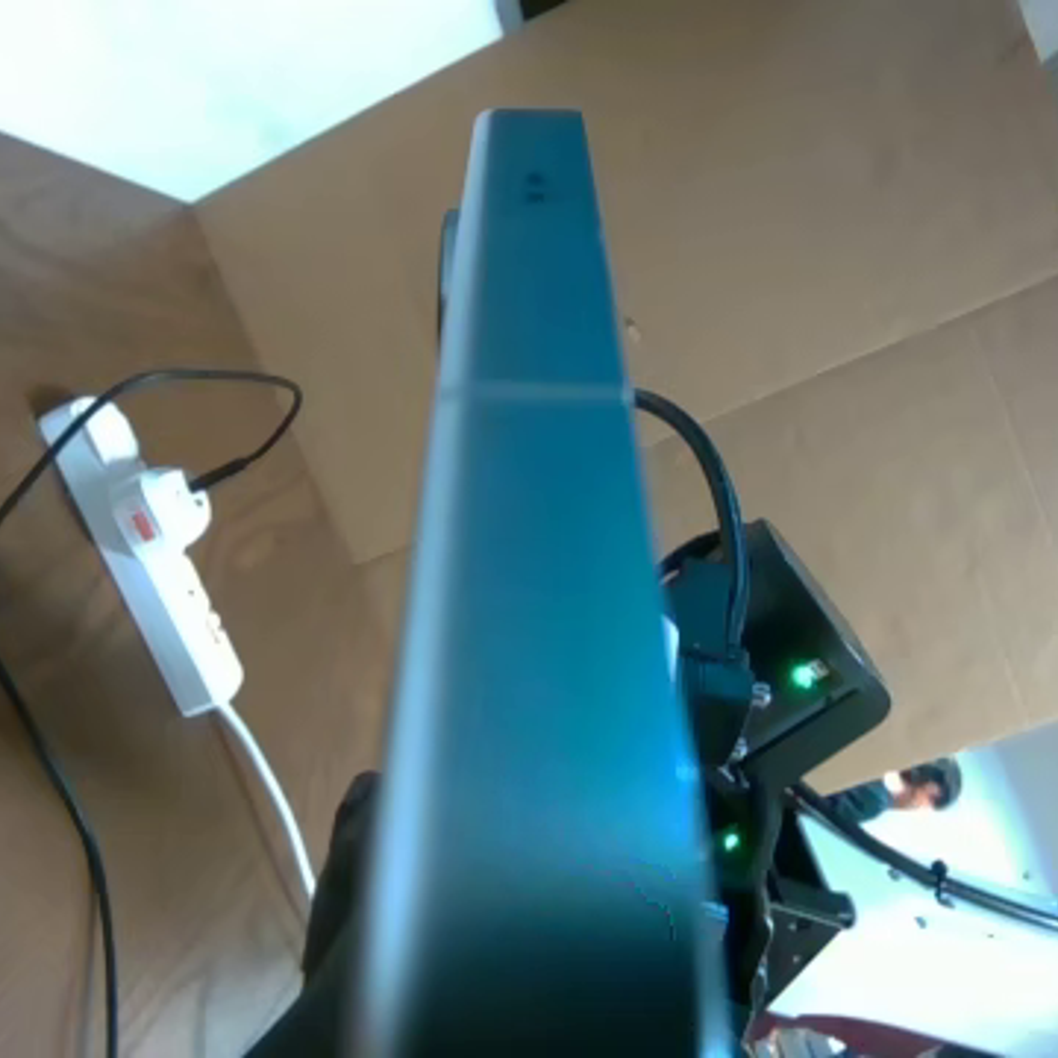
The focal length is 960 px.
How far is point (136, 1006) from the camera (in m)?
0.47
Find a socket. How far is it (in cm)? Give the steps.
Location: (160, 574)
Opposite edges: (98, 415), (237, 693)
Size in the image = √((237 − 98)² + (693 − 415)²) = 311 px
Actual size ≈ 19.8 cm
Depth = focal length × actual size ÷ size in the image = 960 × 19.8 ÷ 311 = 61.1 cm
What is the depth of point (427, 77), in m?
0.91
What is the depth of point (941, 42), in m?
0.83
